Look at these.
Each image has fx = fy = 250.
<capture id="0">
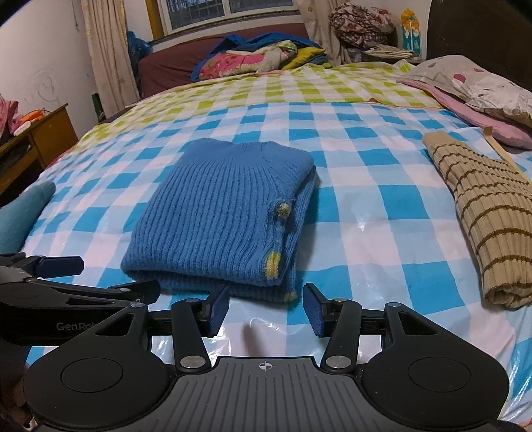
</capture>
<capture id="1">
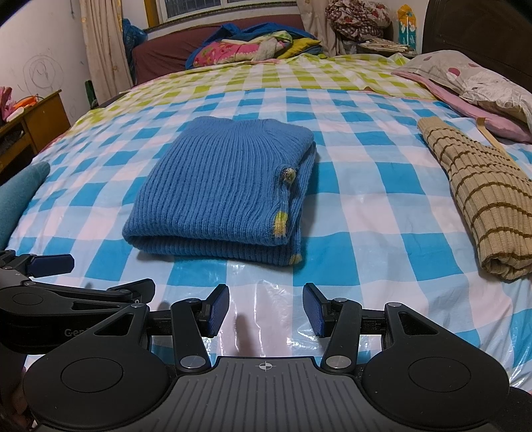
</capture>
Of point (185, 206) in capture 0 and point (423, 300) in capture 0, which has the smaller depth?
point (423, 300) in capture 0
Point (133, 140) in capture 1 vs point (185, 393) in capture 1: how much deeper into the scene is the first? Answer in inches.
15.7in
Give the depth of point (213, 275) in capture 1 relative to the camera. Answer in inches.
8.0in
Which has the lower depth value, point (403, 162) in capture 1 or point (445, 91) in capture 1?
point (403, 162) in capture 1
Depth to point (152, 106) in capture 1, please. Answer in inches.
25.1in
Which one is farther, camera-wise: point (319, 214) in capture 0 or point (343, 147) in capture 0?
point (343, 147) in capture 0
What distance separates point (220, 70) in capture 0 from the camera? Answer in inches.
60.2in
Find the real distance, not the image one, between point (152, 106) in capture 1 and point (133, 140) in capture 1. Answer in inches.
11.1in
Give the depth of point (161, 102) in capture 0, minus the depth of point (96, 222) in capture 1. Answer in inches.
27.7in
